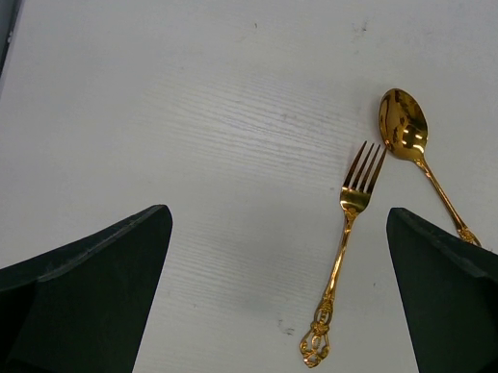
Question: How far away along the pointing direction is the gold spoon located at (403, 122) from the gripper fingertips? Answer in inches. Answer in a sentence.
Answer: The forward distance from the fingertips along the gripper's axis to the gold spoon located at (403, 122) is 5.7 in.

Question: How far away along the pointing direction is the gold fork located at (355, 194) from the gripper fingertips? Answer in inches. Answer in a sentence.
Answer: The forward distance from the fingertips along the gripper's axis to the gold fork located at (355, 194) is 4.4 in.

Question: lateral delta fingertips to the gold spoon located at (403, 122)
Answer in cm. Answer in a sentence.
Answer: Compared with the fingertips, the gold spoon located at (403, 122) sits off to the side by 9.5 cm to the right.

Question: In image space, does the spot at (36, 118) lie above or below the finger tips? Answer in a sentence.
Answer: The spot at (36, 118) appears above the finger tips in the shot.

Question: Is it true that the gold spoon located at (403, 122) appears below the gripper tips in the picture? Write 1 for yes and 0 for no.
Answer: 0.

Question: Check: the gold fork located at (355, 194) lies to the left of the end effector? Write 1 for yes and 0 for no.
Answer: 0

